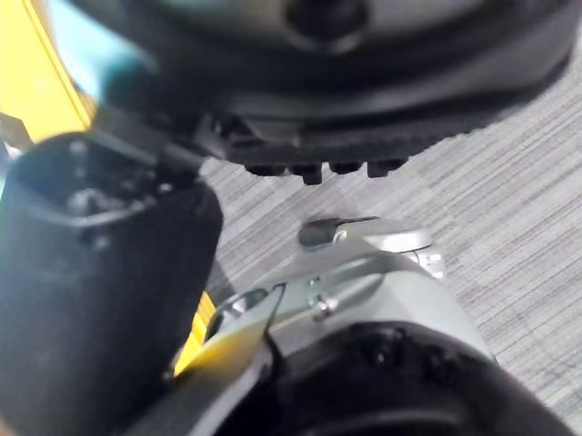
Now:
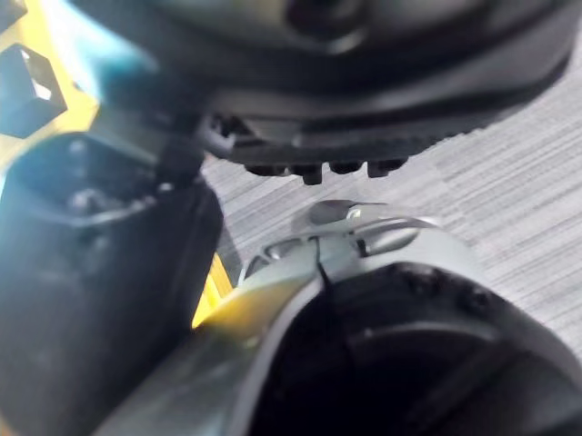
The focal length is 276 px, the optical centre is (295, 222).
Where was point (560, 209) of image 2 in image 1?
[550, 201]
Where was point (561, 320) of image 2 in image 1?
[568, 313]
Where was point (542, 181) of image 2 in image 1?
[527, 175]
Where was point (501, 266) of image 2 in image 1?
[499, 266]
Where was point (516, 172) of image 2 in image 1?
[500, 169]
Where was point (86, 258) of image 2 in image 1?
moved
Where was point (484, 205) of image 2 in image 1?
[472, 206]
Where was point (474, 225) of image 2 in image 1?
[465, 228]
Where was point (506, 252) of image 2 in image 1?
[502, 250]
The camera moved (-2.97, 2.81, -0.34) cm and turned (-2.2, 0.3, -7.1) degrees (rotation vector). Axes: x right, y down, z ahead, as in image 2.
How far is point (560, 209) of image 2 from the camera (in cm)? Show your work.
In image 1: (550, 201)
Lens distortion: small
With the camera's turn undone = (550, 201) rotated by (2.2, -0.3, 7.1) degrees = (549, 222)
Parallax in y = 222 - 209 = 13 px
Pixels from centre = 222 - 222 = 0 px
Depth = (focal length · move down - pixels from centre · move ahead) / parallax = (276 · 2.81 - 0 · (-0.34)) / 13 = (775.56 - 0) / 13 = 775.56 / 13 = 59.7 cm
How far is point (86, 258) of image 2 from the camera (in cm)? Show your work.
In image 1: it moved, so can't triangulate
Depth by eye ≈ 5.1 cm
